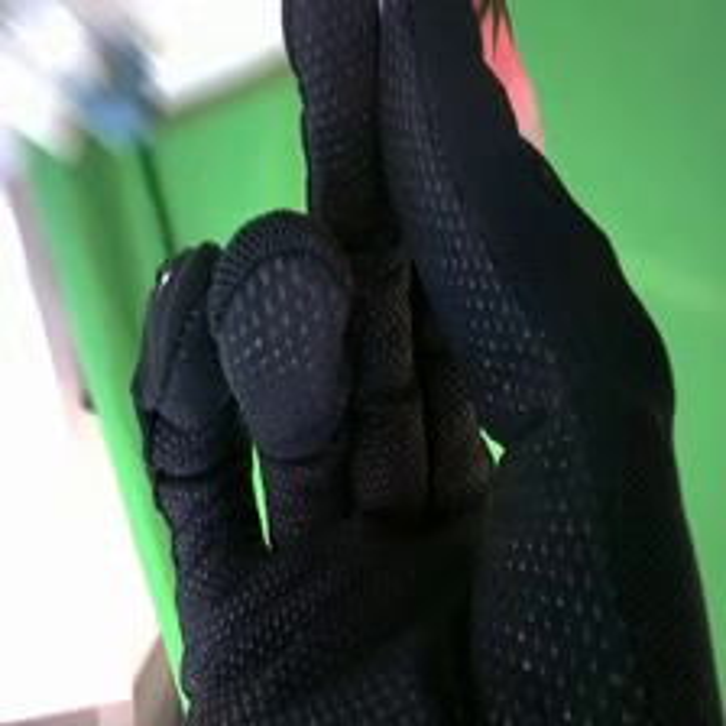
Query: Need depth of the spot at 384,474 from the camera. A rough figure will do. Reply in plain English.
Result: Roughly 10 centimeters.
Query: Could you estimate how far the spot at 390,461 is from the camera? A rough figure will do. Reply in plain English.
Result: Looks like 10 centimeters.
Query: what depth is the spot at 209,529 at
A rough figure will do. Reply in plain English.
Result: Around 10 centimeters.
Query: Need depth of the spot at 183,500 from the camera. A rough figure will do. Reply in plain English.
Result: 10 centimeters or so.
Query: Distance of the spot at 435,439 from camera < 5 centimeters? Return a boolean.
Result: false
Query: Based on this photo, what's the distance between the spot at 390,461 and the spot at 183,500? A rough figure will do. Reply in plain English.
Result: Approximately 6 centimeters.
